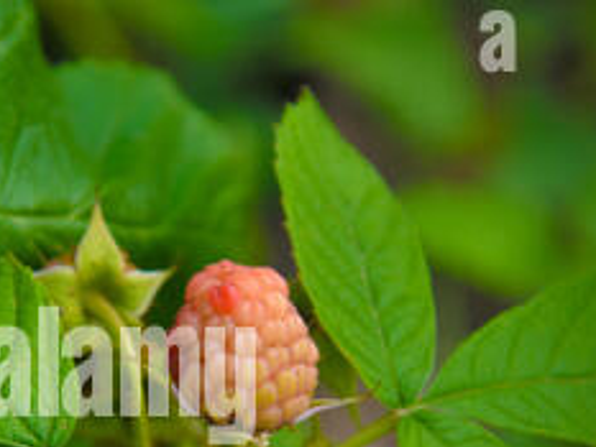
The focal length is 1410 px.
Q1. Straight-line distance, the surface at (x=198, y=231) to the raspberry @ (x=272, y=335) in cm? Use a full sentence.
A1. The estimated distance from the raspberry @ (x=272, y=335) to the surface at (x=198, y=231) is 4.4 cm.

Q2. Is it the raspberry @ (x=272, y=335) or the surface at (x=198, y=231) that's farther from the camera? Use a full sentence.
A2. Comparing the raspberry @ (x=272, y=335) with the surface at (x=198, y=231), the object at greater depth is the surface at (x=198, y=231).

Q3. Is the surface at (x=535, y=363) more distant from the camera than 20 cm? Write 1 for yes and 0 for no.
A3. 0

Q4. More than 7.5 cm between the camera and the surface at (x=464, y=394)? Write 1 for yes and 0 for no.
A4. 1

